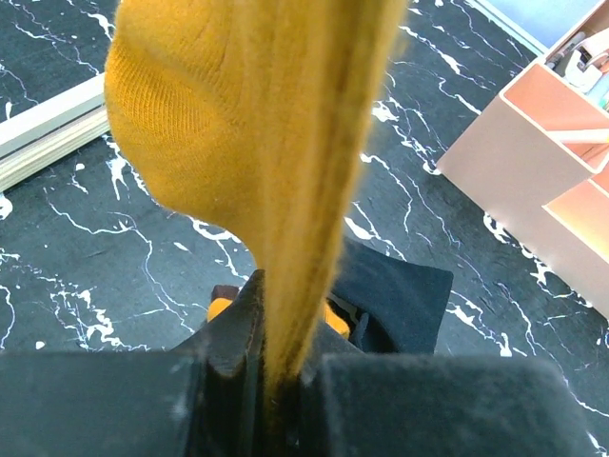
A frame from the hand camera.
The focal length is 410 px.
What distance is pixel (608, 397) from the camera at? Answer: 12.3 inches.
What distance is pixel (102, 437) from the camera at? Answer: 1.1 inches.
What distance is pixel (192, 370) from the camera at? Answer: 1.4 inches.
What distance is pixel (16, 217) from the camera at? Answer: 10.2 inches.
What distance is pixel (604, 43) from the camera at? Answer: 18.4 inches.
What distance is pixel (89, 169) from the camera at? Answer: 11.3 inches.
